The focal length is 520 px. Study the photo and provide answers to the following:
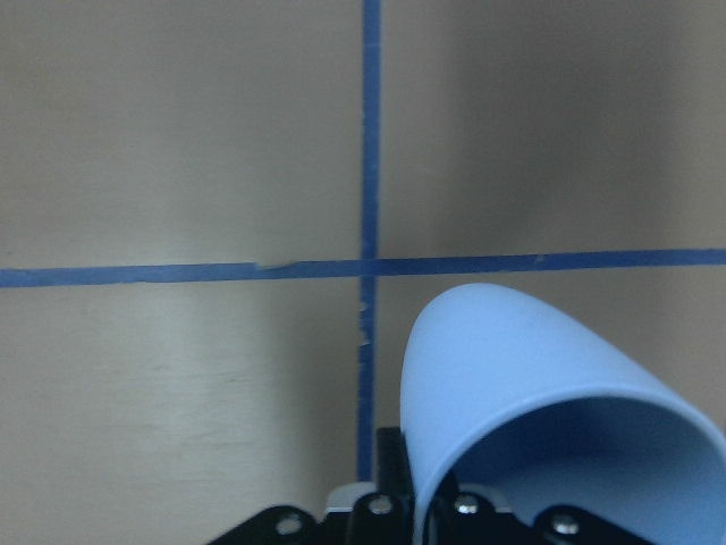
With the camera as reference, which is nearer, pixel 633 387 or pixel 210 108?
pixel 633 387

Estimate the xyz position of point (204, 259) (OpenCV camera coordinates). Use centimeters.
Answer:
(-9.3, -0.7, 30.0)

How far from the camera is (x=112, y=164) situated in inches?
11.39

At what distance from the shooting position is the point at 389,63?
29.6cm

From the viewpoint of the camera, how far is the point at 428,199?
308 mm

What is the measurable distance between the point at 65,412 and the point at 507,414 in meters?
0.275

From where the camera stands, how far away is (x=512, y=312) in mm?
182

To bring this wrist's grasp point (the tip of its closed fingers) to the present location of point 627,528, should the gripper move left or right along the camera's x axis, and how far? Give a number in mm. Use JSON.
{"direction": "right", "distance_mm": 40}

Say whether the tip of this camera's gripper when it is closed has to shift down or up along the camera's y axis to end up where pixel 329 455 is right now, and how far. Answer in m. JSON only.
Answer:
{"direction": "down", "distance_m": 0.054}

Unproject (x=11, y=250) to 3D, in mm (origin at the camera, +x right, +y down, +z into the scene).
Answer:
(-198, -12, 290)

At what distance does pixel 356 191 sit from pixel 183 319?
0.409 feet

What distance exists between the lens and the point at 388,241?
0.308 metres

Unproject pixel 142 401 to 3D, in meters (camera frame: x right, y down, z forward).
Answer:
(-0.132, 0.076, 0.306)

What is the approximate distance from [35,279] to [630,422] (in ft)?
0.987

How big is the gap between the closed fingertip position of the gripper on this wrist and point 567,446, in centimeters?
6.5

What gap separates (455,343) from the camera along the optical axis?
0.555 ft

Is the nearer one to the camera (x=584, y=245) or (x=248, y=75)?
(x=248, y=75)

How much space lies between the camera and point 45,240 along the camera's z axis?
0.291m

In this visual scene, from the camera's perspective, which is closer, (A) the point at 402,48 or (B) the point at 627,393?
(B) the point at 627,393

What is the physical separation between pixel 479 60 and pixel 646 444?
22.3 centimetres

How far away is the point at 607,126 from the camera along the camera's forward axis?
1.023 ft

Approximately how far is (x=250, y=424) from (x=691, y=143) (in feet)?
1.037

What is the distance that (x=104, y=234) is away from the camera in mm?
293

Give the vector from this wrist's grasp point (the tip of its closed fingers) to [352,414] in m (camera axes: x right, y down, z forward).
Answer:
(-0.021, 0.029, 0.158)

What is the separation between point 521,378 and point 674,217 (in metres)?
0.240

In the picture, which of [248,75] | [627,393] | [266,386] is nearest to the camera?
[627,393]

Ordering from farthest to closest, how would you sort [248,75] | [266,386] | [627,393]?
[266,386] > [248,75] > [627,393]
